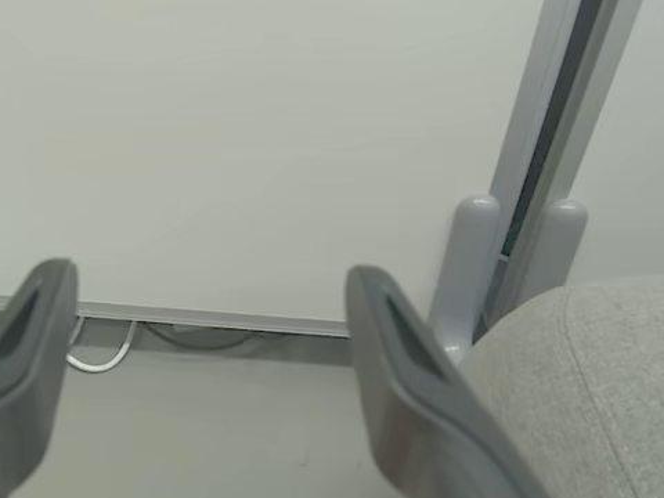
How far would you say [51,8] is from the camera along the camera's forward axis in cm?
53.1

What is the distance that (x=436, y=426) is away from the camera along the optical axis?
7.8 cm

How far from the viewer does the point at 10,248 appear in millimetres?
653

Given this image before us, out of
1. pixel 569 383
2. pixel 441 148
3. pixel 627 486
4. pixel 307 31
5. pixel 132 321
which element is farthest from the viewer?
pixel 132 321

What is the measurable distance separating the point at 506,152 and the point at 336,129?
154 millimetres

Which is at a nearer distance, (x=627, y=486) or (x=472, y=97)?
(x=627, y=486)

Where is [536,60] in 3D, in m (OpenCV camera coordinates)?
(0.166, -0.157, 0.594)

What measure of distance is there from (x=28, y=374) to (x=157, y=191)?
1.879ft

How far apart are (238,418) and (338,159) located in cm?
28.7

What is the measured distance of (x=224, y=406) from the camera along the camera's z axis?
71.4cm

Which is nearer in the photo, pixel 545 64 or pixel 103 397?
pixel 545 64

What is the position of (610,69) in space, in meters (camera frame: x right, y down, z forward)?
(0.228, -0.149, 0.603)

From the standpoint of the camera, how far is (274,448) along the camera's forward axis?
678 millimetres

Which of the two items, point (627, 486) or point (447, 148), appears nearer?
point (627, 486)

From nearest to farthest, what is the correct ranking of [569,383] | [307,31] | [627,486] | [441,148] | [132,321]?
[627,486] < [569,383] < [307,31] < [441,148] < [132,321]

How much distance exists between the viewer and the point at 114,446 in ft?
2.117

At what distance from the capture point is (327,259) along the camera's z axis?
687mm

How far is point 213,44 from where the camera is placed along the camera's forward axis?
0.561m

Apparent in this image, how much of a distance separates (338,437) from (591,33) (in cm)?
43.7

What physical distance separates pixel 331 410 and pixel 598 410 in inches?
18.04

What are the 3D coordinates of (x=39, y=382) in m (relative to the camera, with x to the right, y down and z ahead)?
(-0.037, 0.017, 0.081)

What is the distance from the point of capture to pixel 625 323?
1.122ft

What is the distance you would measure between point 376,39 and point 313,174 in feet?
0.438
